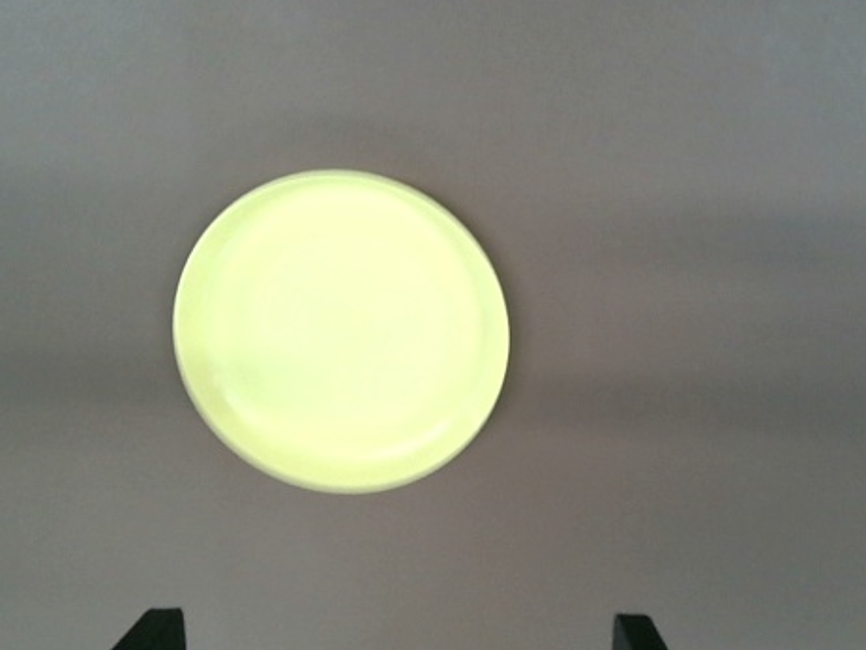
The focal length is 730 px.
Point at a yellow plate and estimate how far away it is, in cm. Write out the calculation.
Location: (343, 317)
Opposite edges: (175, 331), (507, 331)
Size in the image = 507 − 175 = 332 px
Physical size ≈ 18.4 cm
Distance from the camera = focal length × physical size / size in the image = 730 × 18.4 / 332 = 40.5 cm
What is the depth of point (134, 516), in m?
0.459
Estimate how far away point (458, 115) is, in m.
0.374
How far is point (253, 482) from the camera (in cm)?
45.0
